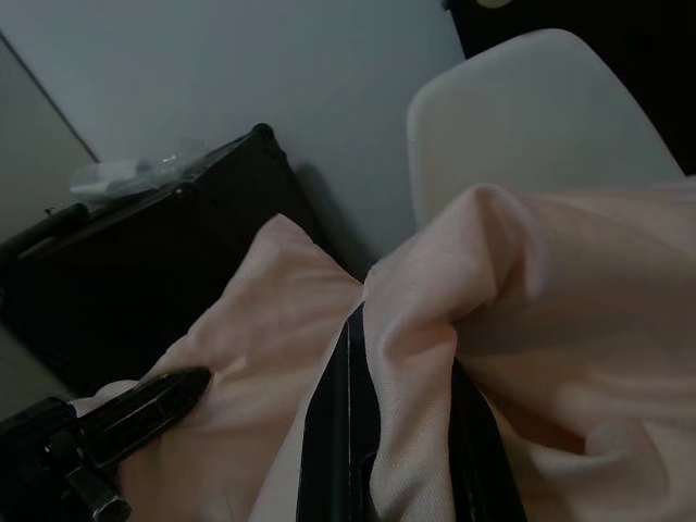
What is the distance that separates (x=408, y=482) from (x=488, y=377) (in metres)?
0.034

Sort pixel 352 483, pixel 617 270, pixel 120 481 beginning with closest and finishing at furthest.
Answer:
pixel 352 483 < pixel 617 270 < pixel 120 481

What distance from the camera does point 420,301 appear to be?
74 millimetres

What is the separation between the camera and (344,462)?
64 mm

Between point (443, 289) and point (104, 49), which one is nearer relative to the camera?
point (443, 289)

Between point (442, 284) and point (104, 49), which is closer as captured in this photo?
point (442, 284)

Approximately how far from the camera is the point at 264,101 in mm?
883

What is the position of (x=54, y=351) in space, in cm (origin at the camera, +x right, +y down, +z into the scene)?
(-57.4, 19.2, 86.2)

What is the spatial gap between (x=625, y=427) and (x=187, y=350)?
20.7 centimetres

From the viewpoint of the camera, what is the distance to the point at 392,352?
72mm

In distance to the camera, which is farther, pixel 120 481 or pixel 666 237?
pixel 120 481

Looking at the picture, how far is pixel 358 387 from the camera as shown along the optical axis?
7.2 cm

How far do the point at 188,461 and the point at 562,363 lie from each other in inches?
7.39

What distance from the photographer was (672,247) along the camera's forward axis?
0.088m

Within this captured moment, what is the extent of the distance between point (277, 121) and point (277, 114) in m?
0.013

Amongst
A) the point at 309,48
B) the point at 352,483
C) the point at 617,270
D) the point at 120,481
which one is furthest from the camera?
the point at 309,48

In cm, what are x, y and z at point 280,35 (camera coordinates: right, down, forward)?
(-12.8, -41.0, 83.0)

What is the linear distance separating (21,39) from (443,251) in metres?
1.185

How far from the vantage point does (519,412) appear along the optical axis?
88mm

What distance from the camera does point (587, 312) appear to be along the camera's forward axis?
0.280 feet

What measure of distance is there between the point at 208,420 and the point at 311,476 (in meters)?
0.175

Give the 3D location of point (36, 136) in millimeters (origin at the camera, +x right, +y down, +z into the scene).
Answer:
(-677, -254, 958)

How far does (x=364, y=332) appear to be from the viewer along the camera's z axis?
8.0cm
